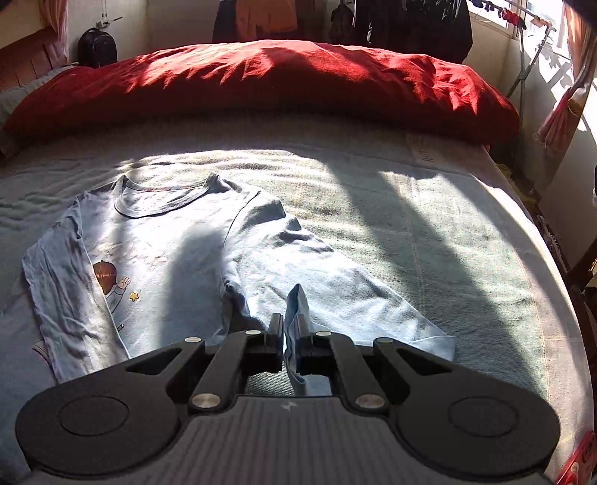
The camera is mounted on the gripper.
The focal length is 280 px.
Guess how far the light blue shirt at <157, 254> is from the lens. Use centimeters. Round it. The depth is 31 cm.
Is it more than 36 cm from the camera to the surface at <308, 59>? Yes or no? yes
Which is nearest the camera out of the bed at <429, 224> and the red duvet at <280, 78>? the bed
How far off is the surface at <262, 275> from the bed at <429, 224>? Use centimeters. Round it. Close to 25 cm.
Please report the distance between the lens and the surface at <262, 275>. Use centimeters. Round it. Approximately 29 cm.
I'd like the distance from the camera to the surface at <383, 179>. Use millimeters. Looks like 432 mm.
